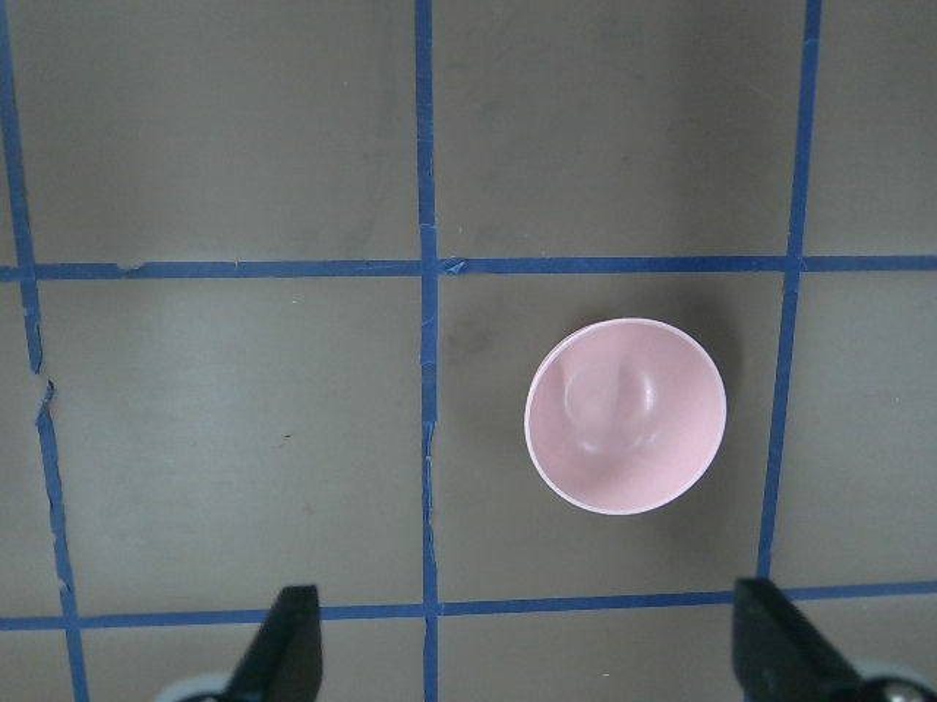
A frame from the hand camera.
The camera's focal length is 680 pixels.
Query: How far forward of the tool tip is the bowl near [625, 398], along the tool axis?
Result: 11.3 in
Query: Compared with the jaws, is the bowl near [625, 398] on the left or the right?
Result: Right
